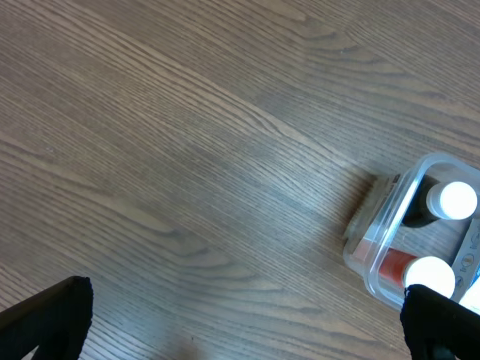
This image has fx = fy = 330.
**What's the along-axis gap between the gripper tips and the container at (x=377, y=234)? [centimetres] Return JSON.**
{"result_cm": 16.0}

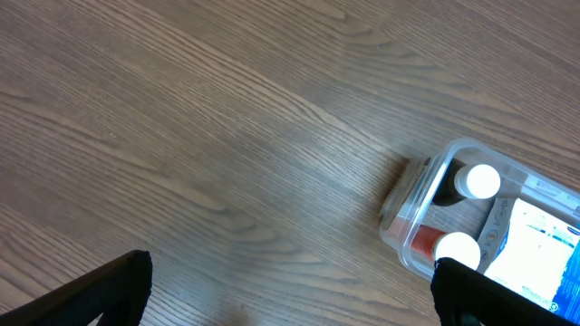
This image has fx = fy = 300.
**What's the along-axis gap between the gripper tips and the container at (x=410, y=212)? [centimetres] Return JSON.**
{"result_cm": 16.0}

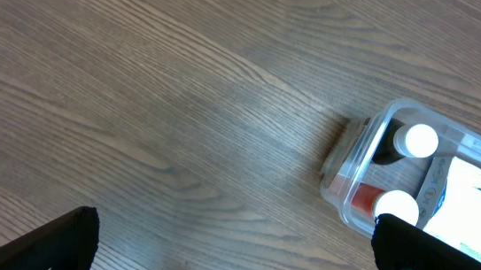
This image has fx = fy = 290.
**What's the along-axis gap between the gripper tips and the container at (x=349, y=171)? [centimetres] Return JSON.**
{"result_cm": 16.2}

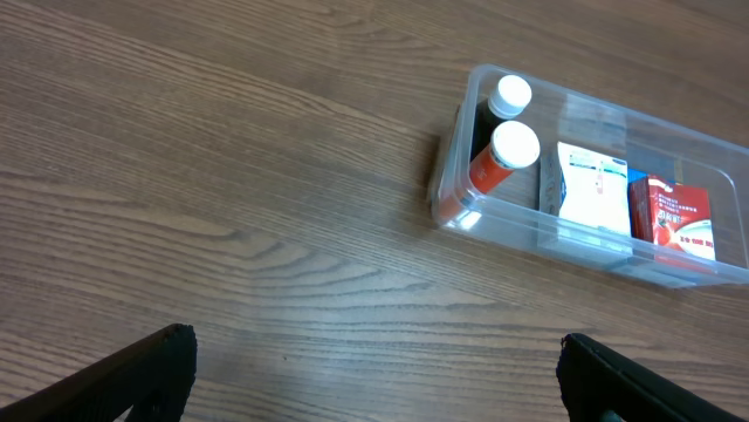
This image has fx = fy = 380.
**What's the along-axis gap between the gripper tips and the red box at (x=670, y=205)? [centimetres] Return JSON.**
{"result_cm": 26.1}

